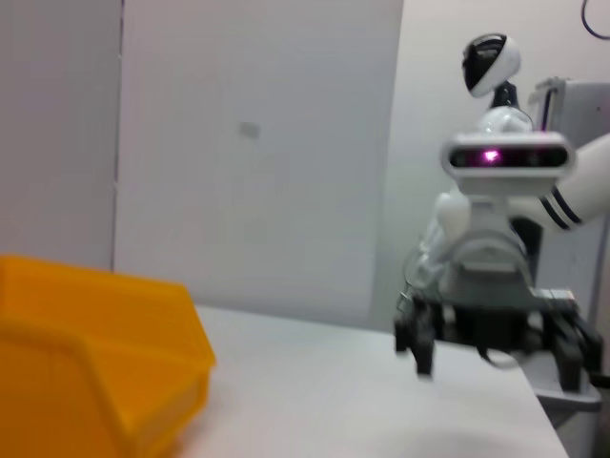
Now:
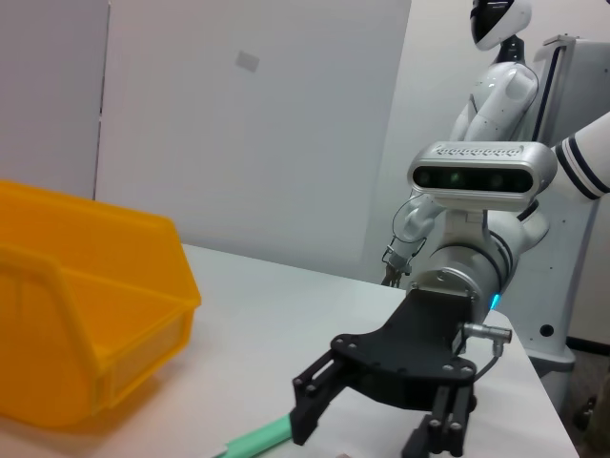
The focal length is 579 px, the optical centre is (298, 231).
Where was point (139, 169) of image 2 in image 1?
[153, 236]
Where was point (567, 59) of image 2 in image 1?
[559, 100]
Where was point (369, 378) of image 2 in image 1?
moved
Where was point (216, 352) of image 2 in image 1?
[234, 411]
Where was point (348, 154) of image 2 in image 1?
[350, 209]
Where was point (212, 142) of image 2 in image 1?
[220, 207]
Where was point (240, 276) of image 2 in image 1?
[254, 334]
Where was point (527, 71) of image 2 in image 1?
[521, 114]
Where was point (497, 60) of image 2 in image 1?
[491, 106]
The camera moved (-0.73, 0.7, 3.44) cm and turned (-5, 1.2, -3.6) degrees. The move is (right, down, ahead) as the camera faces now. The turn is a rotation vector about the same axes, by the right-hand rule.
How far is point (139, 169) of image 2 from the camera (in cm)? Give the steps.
In image 1: (153, 236)
Lens distortion: small
With the camera's turn undone = (153, 236) rotated by (5, -1.2, 3.6) degrees = (141, 176)
Parallax in y = 176 − 169 = 7 px, too small to triangulate
Depth by eye ≈ 86.5 cm
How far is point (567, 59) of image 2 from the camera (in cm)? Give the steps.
In image 1: (559, 100)
Lens distortion: small
With the camera's turn undone = (559, 100) rotated by (5, -1.2, 3.6) degrees = (560, 64)
Parallax in x = 560 − 567 = -7 px, too small to triangulate
Depth by eye ≈ 189.1 cm
